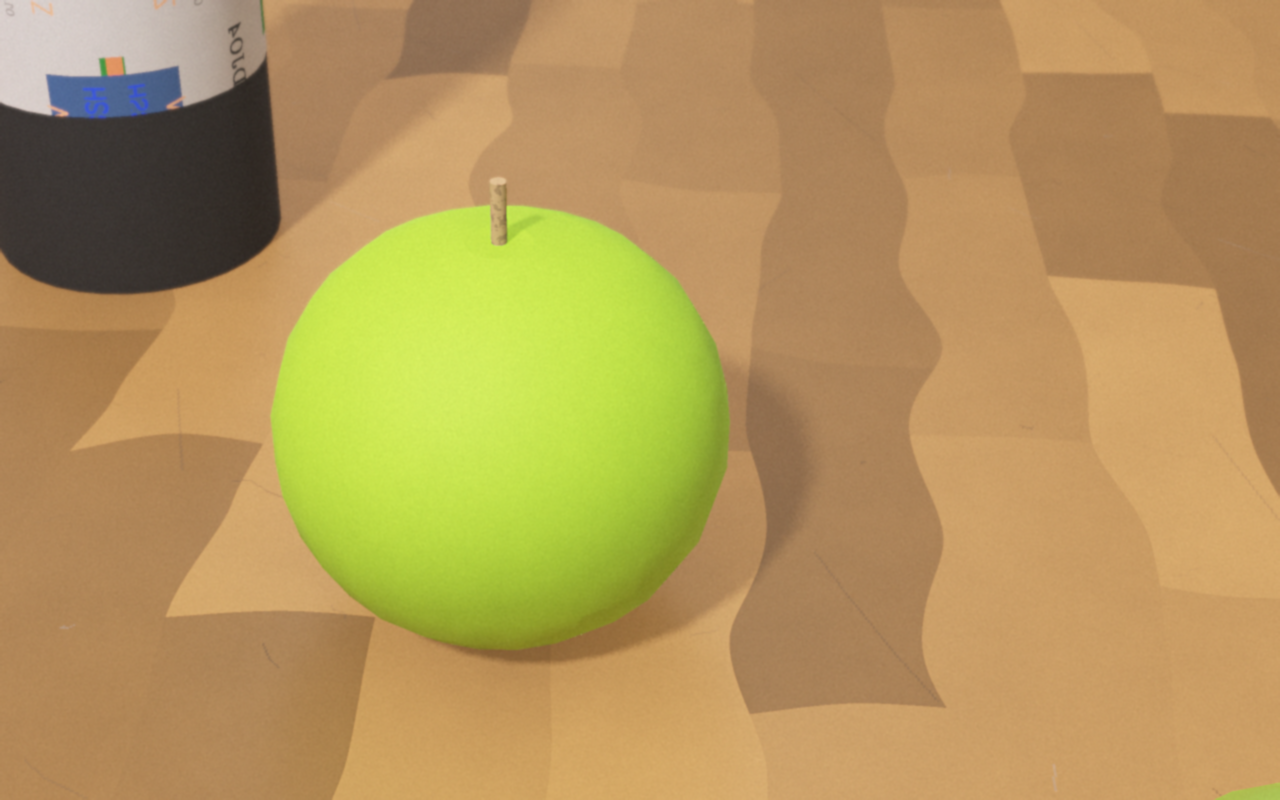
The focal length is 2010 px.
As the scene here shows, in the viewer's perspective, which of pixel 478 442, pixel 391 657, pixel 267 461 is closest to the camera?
pixel 478 442

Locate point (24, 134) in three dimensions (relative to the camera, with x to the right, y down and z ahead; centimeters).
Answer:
(-12.1, -5.2, 39.4)

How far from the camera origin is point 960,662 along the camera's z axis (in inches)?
12.69

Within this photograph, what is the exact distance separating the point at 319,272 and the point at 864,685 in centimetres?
16.2

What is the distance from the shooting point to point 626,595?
0.301 m

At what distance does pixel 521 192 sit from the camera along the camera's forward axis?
452mm

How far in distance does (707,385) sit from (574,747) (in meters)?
0.058

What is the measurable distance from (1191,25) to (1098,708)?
0.920ft

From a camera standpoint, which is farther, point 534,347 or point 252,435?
point 252,435

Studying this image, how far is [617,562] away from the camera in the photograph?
0.964ft

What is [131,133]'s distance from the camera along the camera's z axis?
392mm

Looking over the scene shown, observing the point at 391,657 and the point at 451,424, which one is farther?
the point at 391,657

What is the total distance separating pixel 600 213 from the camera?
1.458 feet

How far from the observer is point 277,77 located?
49.9 centimetres

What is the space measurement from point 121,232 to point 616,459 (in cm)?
16.0

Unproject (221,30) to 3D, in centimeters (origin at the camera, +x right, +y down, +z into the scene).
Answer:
(-8.2, -7.2, 39.3)

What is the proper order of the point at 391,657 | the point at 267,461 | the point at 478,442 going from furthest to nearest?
the point at 267,461
the point at 391,657
the point at 478,442

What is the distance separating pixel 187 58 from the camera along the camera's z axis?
15.33 inches

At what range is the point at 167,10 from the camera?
0.382 m

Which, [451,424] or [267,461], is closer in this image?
[451,424]

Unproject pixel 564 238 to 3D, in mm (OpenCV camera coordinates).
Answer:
(-11, -24, 302)

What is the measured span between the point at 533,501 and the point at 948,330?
0.486 feet
